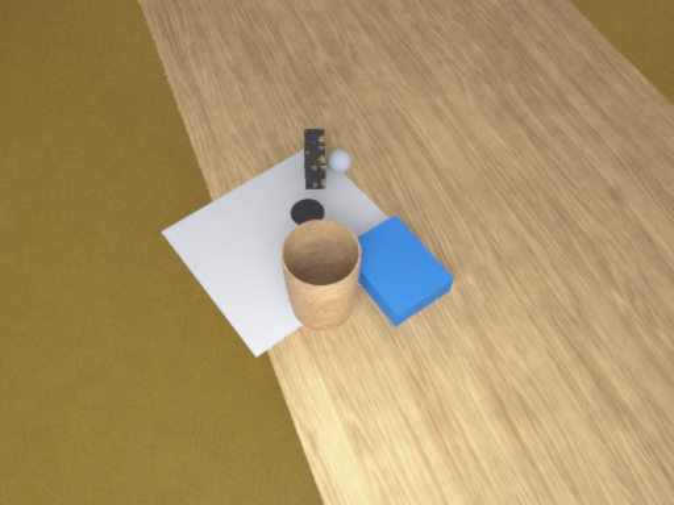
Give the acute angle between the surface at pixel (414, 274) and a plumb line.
about 90 degrees

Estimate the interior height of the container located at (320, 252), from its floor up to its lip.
about 187 millimeters

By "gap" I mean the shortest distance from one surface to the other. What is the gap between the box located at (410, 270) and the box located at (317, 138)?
about 171 millimeters

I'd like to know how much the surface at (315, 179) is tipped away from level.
about 90 degrees

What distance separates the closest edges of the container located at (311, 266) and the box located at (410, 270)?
about 19 millimeters

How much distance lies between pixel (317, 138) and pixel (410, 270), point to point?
about 366 millimeters

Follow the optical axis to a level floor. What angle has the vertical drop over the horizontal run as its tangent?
about 58 degrees

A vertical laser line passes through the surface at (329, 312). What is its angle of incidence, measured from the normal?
about 88 degrees

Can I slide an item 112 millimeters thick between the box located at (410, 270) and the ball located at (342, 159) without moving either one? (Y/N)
Y

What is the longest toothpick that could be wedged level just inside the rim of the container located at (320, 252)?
about 129 millimeters

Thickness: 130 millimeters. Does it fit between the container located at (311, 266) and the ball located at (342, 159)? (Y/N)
Y

